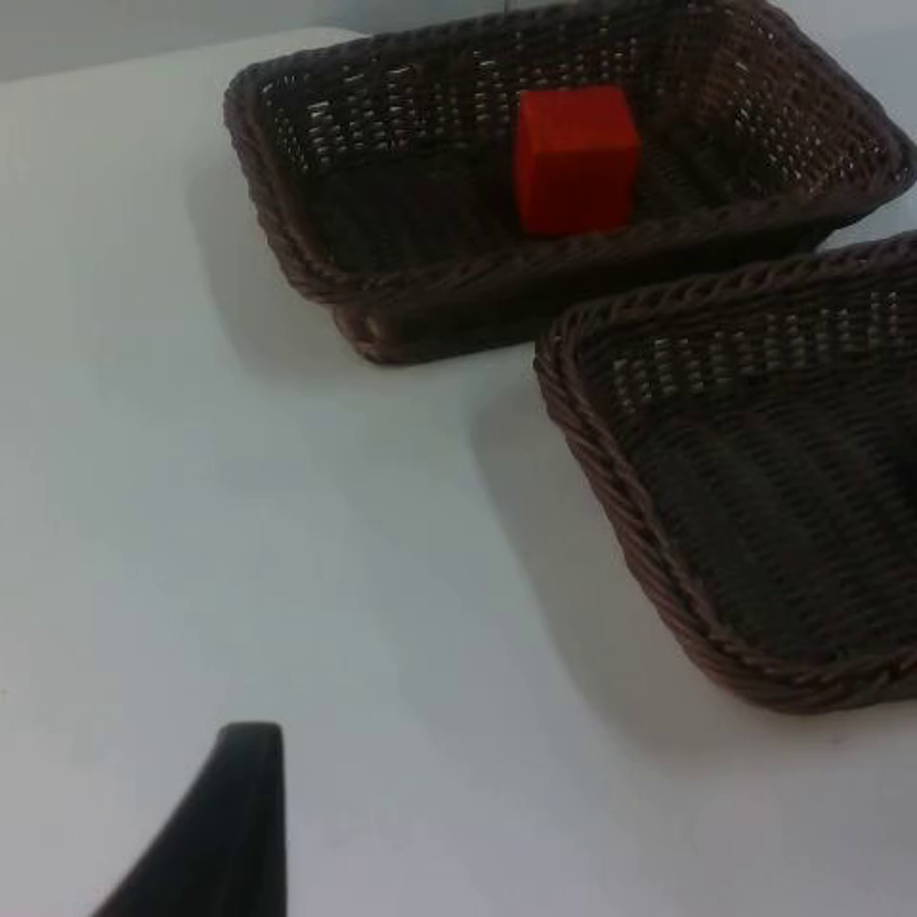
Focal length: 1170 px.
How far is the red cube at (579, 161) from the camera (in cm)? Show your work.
Physical size ~ 5.6 cm
Edge pixels: (516, 161), (639, 161)
Size in pixels = 639 - 516 = 123 px
Distance = focal length * physical size / size in pixels = 1170 * 5.6 / 123 = 53.3 cm
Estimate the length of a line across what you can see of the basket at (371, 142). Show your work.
Physical size ~ 29.4 cm
Edge pixels: (265, 228), (870, 97)
Size in pixels = sqrt((870 - 265)**2 + (228 - 97)**2) = 619 px
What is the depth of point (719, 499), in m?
0.48
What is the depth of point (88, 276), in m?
0.61
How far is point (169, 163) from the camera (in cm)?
66.7
